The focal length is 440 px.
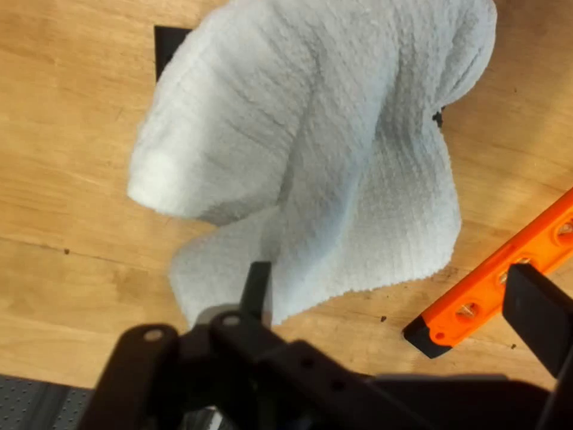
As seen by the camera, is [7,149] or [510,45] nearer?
[510,45]

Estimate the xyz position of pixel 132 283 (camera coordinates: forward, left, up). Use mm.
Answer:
(392, 135, -60)

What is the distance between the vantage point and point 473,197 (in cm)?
36.2

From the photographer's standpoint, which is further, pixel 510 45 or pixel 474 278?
pixel 474 278

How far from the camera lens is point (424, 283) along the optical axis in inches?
15.56

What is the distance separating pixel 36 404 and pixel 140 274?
70.7 cm

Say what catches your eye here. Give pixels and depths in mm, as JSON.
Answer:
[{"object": "cloth", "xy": [330, 149], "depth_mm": 174}, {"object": "box", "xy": [166, 43], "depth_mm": 191}]

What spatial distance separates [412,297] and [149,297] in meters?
0.239

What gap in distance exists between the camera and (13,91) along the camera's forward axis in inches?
12.90

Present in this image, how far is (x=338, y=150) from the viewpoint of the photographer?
0.570ft

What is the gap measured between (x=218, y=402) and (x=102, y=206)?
0.936 ft

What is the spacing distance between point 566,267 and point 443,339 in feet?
0.428

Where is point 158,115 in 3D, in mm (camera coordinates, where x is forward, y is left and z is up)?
(189, 54, 42)

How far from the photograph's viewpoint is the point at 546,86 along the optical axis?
32.7 centimetres

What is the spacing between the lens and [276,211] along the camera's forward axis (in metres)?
0.189

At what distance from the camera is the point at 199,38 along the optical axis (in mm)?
177

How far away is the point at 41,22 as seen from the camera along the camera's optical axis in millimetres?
310

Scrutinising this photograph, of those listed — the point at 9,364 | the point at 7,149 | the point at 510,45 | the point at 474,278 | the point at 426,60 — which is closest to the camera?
the point at 426,60
